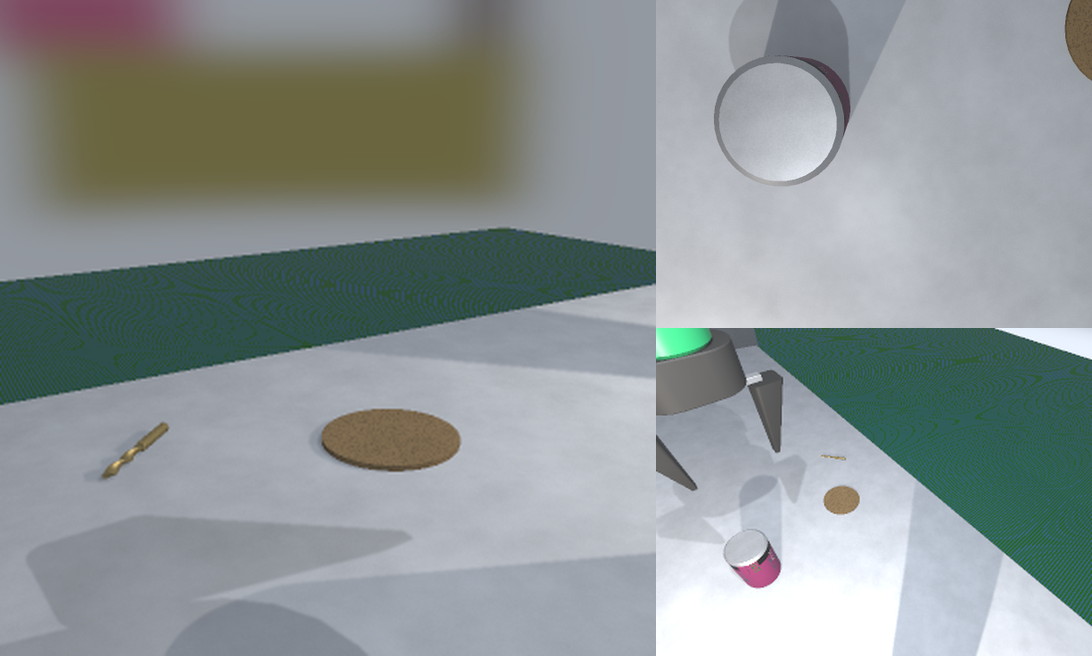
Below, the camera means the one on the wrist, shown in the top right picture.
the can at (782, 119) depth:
12.0 in
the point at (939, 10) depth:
15.8 in
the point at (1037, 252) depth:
17.2 in
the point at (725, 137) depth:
12.1 in
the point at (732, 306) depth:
17.4 in
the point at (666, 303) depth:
17.4 in
